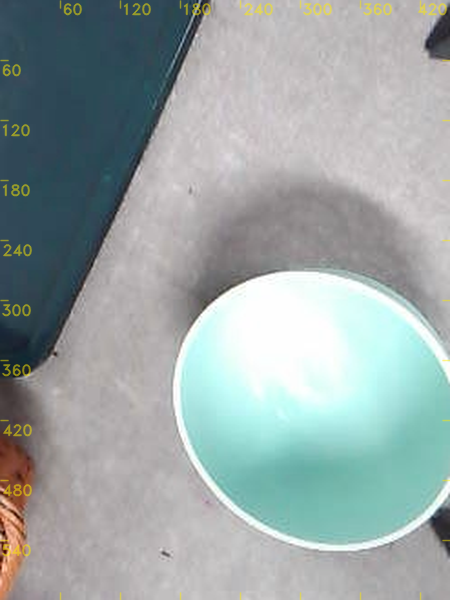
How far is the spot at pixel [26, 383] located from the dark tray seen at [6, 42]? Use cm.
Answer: 17.4cm
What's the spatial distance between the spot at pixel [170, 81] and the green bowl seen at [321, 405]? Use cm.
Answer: 16.4cm
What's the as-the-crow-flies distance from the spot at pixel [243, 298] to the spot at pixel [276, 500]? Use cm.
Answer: 9.4cm
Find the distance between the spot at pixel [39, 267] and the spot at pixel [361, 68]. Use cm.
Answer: 18.7cm
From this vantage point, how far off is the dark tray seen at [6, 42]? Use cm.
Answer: 38.3cm
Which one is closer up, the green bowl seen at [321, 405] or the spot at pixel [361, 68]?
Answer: the spot at pixel [361, 68]
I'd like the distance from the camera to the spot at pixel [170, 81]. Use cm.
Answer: 35.9cm
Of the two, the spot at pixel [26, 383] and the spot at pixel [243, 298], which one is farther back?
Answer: the spot at pixel [26, 383]
